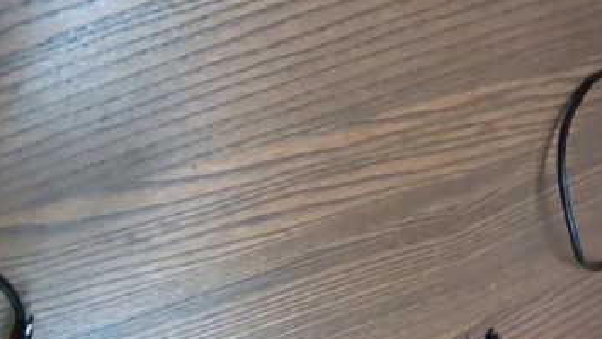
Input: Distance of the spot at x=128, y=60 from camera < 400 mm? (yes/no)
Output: yes
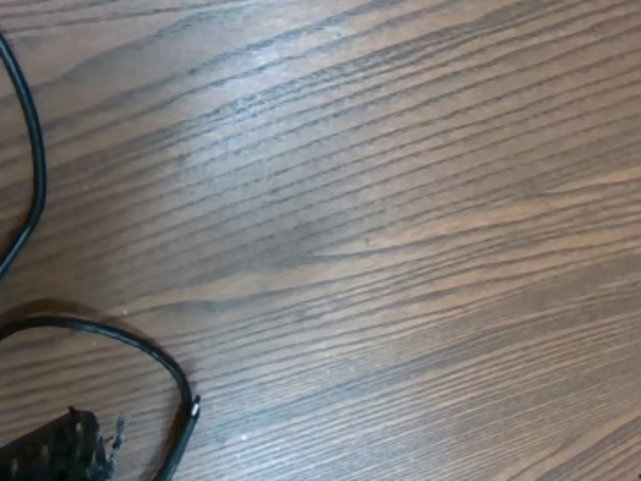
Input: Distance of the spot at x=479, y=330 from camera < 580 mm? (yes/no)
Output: yes
